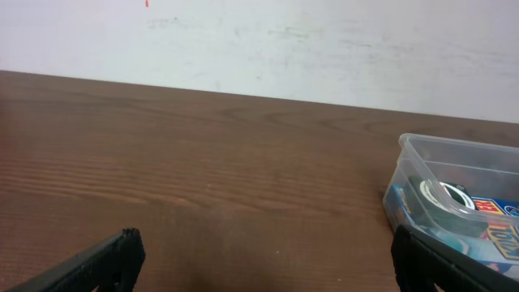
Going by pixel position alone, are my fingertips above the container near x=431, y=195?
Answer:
No.
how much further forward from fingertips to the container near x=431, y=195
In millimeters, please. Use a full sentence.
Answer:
Along the gripper's pointing direction, the container near x=431, y=195 lies ahead of the fingertips by 132 mm.
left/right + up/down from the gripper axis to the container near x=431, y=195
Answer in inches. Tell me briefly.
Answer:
Shift 6.3 in to the right and 3.1 in down.
